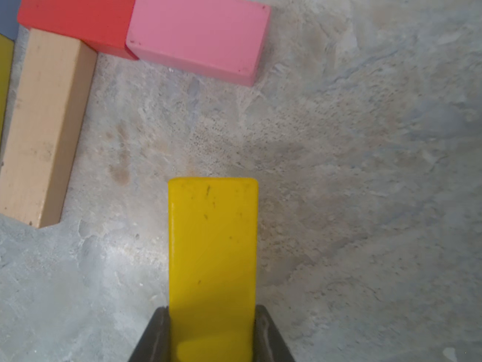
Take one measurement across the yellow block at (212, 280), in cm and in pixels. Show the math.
Actual size ≈ 2.8 cm
Edges: (169, 280), (255, 280)
Size in the image = 255 − 169 = 86 px
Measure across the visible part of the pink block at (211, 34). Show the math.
Actual size ≈ 6.1 cm
Edges: (132, 14), (262, 47)
Size in the image = √((262 − 132)² + (47 − 14)²) = 134 px
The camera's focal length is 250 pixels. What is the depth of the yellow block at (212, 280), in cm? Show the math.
Distance = focal length × actual size / size in the image = 250 × 2.8 / 86 = 8.1 cm
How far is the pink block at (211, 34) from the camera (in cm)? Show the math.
Distance = focal length × actual size / size in the image = 250 × 6.1 / 134 = 11.4 cm
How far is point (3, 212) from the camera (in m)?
0.13
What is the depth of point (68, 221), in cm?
13.9
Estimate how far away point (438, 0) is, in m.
0.10
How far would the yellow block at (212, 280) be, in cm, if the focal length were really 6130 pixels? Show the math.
Distance = focal length × actual size / size in the image = 6130 × 2.8 / 86 = 199.6 cm
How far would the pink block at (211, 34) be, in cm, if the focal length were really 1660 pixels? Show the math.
Distance = focal length × actual size / size in the image = 1660 × 6.1 / 134 = 75.6 cm
